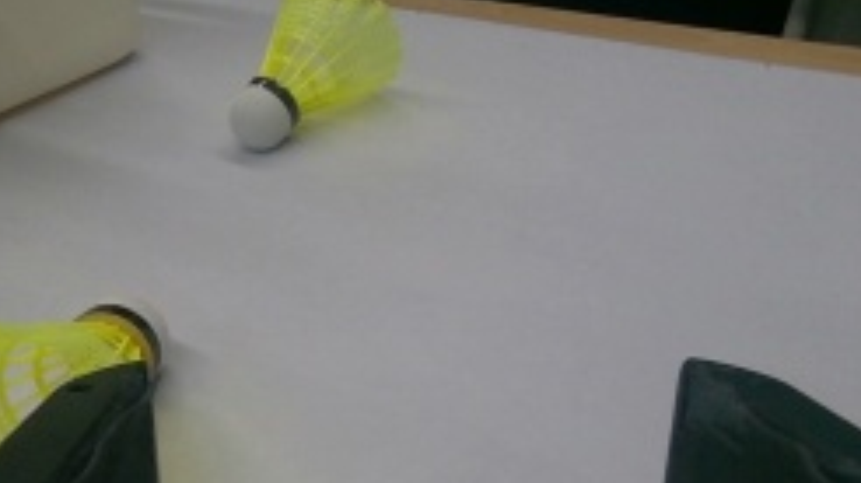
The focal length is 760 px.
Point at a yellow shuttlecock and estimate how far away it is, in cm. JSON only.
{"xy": [330, 61], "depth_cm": 33.2}
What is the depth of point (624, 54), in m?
0.396
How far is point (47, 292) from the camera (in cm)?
26.3
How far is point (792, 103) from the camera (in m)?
0.336
